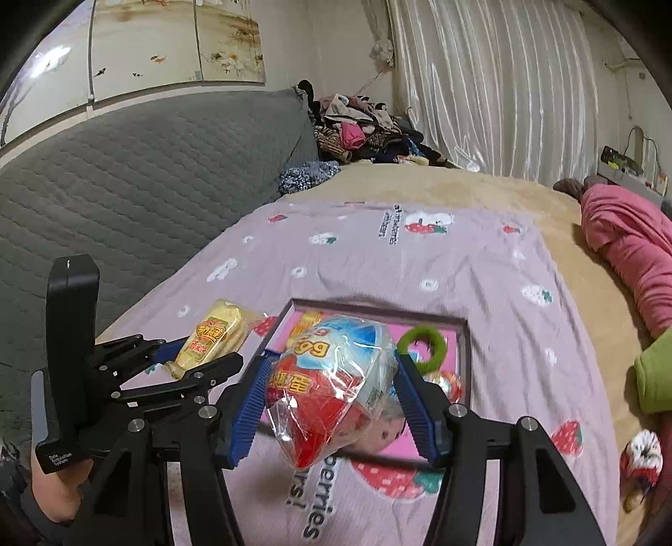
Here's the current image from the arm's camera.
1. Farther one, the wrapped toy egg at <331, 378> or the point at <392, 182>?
the point at <392, 182>
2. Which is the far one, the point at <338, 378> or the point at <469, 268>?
the point at <469, 268>
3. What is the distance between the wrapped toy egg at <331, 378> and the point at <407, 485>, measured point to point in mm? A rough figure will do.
241 mm
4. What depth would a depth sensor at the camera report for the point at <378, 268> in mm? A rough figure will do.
528 mm
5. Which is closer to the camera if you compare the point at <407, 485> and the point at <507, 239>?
the point at <407, 485>
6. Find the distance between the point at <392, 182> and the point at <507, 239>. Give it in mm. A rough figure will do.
649 mm
